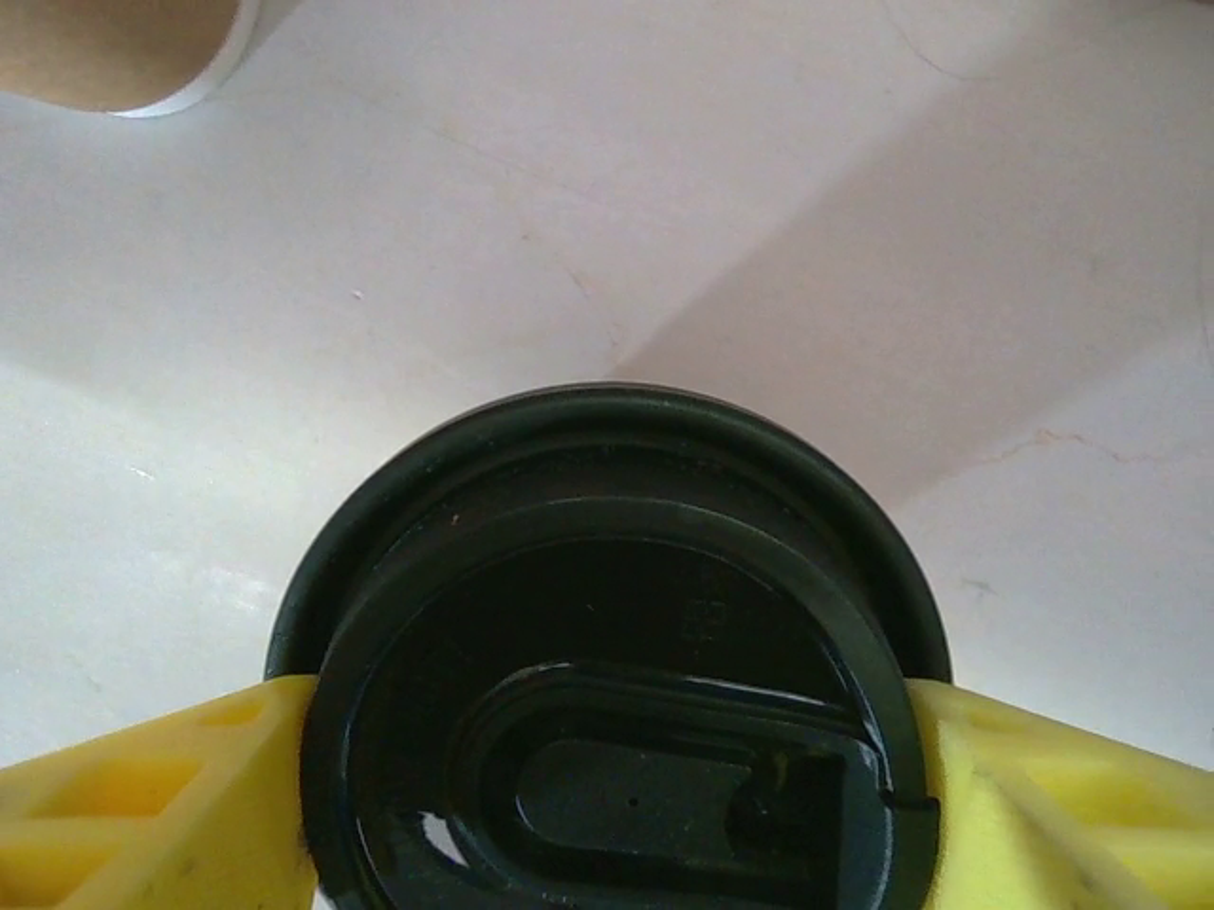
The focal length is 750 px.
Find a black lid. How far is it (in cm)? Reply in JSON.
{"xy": [613, 630], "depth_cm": 8.2}
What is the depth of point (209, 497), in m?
0.18
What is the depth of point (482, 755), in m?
0.08
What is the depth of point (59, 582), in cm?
18.6
